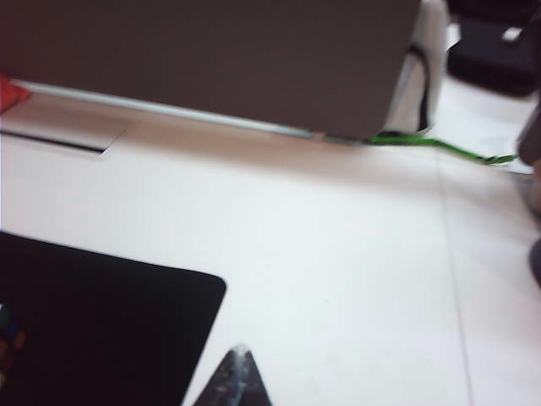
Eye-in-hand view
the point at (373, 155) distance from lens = 24.9 inches
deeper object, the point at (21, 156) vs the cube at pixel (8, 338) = the point at (21, 156)
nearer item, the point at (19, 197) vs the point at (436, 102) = the point at (19, 197)
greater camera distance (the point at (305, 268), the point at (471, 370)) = the point at (305, 268)
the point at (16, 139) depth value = 24.0 inches
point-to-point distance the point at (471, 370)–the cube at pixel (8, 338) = 17.4 inches
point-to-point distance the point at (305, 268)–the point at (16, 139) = 19.9 inches
